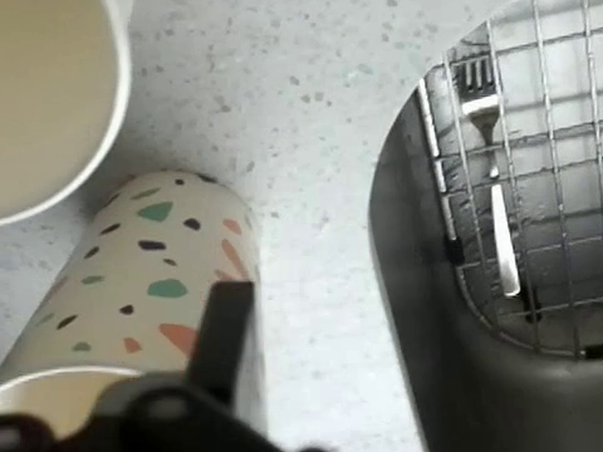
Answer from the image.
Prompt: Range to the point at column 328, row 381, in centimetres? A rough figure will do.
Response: 37

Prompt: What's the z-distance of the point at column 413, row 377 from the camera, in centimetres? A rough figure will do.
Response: 41

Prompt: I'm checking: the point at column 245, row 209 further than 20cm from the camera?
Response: yes

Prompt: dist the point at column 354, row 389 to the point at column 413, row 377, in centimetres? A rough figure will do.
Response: 4

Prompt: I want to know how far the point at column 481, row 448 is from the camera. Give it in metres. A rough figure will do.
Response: 0.58

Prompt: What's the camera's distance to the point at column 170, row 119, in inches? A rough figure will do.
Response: 12

